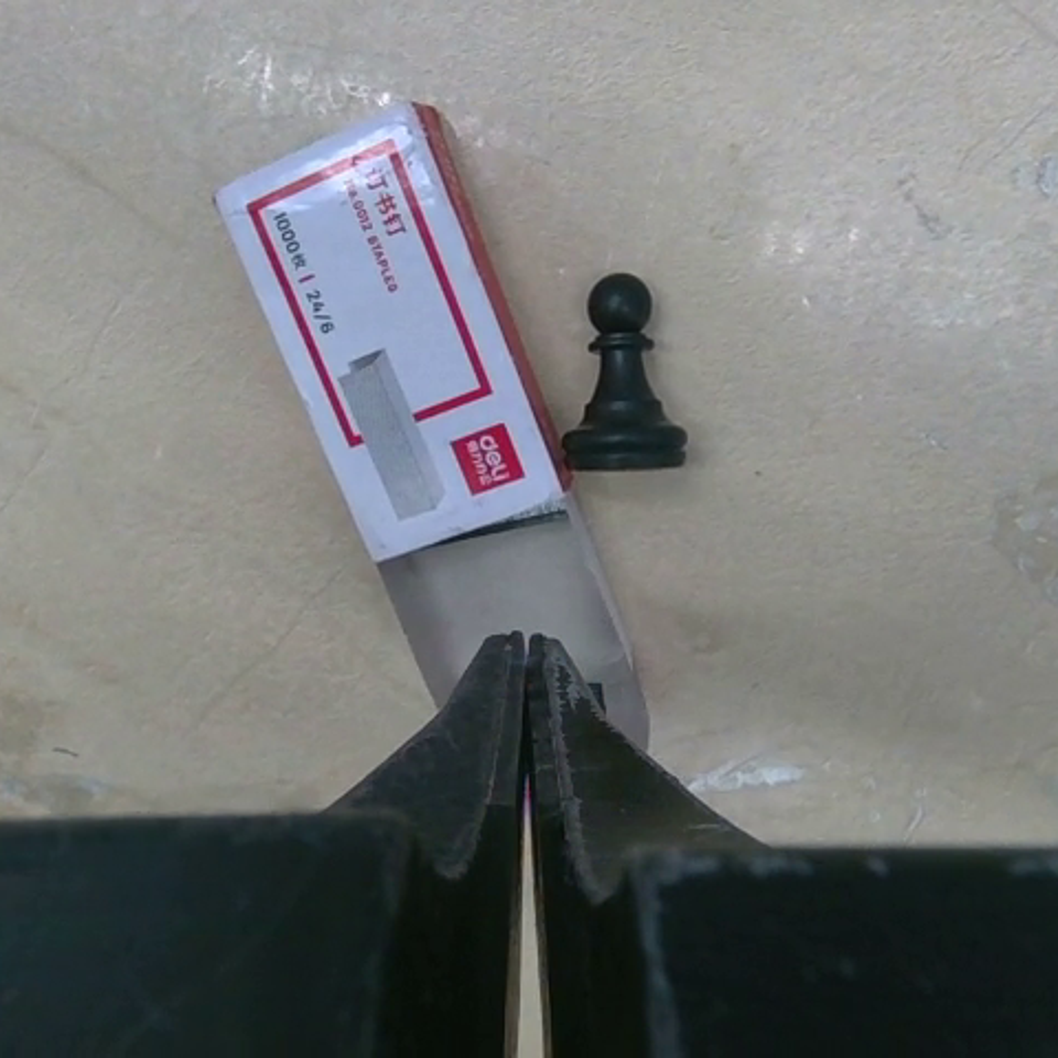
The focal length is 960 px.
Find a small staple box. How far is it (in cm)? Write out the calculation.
Location: (351, 230)
Endpoints: (321, 142), (463, 532)
Apparent size = √((463 − 321)² + (532 − 142)²) = 415 px
Actual size ≈ 6.6 cm
Depth = focal length × actual size / apparent size = 960 × 6.6 / 415 = 15.3 cm
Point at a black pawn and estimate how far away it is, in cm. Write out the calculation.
Location: (624, 439)
Endpoints: (624, 274), (624, 468)
Apparent size = 468 − 274 = 194 px
Actual size ≈ 3.2 cm
Depth = focal length × actual size / apparent size = 960 × 3.2 / 194 = 15.8 cm
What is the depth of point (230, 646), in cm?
19.5
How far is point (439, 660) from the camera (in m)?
0.188
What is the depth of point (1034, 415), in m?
0.162
